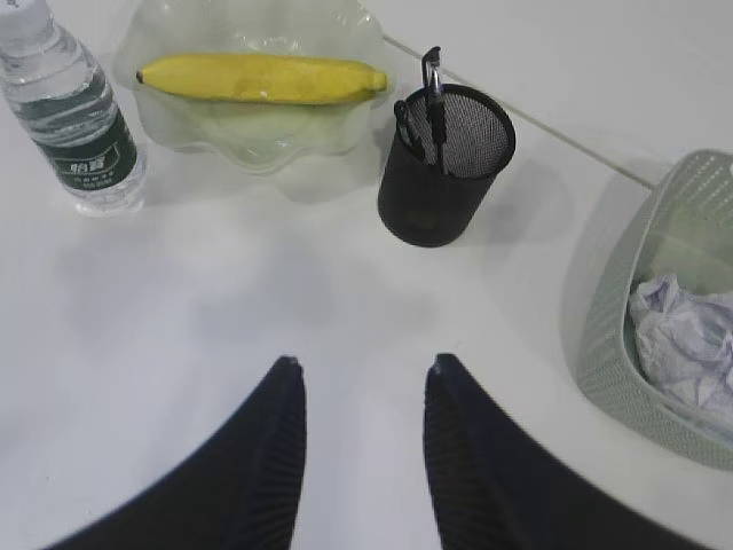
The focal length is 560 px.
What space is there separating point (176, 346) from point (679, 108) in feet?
1.672

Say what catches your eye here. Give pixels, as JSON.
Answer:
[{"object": "pen holder", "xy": [447, 165]}]

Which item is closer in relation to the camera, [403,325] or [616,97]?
[403,325]

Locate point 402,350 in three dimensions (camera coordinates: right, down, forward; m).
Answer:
(0.025, 0.071, 0.413)

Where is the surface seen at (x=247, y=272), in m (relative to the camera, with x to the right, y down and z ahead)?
(-0.091, 0.015, 0.427)

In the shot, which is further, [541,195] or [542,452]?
[541,195]

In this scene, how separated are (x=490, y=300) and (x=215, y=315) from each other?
20.9 centimetres

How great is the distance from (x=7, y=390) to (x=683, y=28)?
0.704 metres

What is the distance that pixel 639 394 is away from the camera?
0.337 m

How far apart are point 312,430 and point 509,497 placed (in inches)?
12.96

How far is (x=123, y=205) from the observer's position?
0.439 metres

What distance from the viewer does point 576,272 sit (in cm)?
45.9

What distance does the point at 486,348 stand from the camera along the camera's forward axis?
42.1 centimetres

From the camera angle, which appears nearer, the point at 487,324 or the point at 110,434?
the point at 110,434

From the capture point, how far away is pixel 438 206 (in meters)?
0.396

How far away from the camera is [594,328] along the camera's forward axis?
0.385 metres

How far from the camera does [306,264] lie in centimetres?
43.5

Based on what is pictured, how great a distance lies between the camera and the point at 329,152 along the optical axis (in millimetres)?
483
